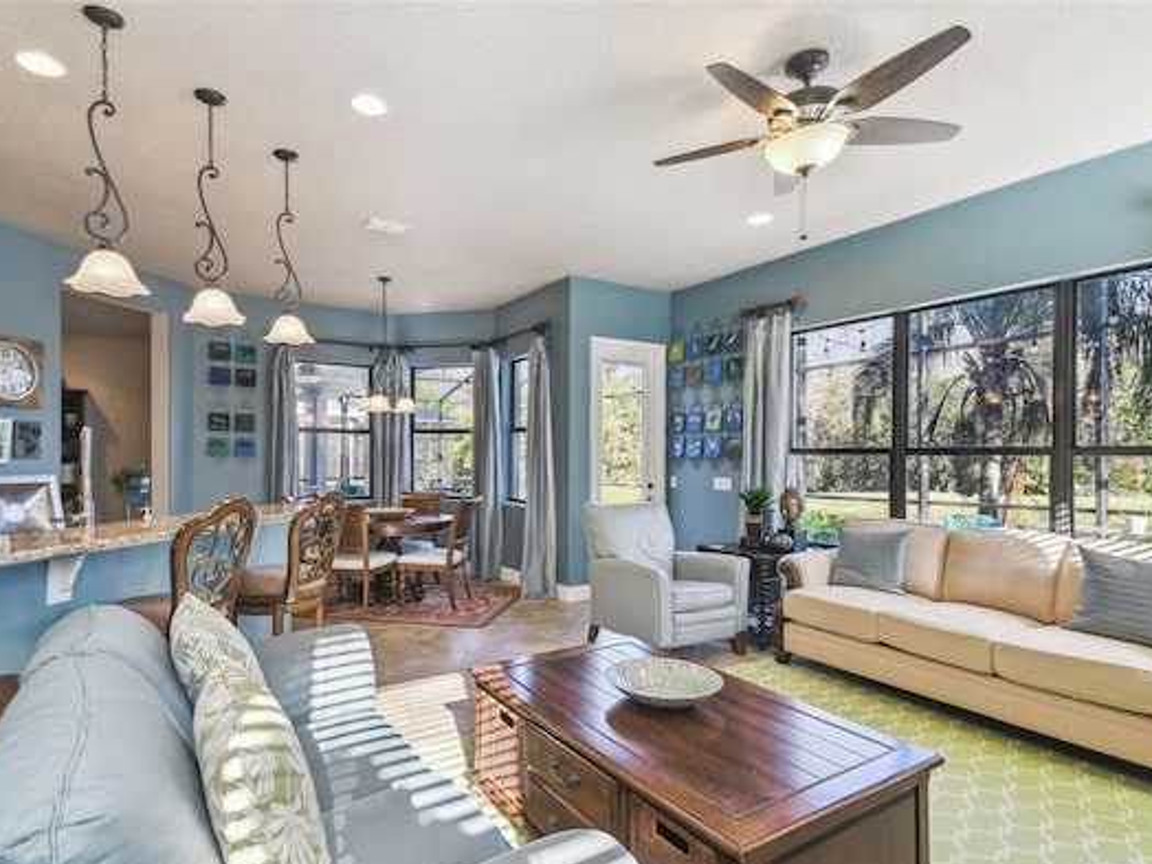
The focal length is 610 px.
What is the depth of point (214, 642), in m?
1.42
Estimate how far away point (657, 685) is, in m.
2.03
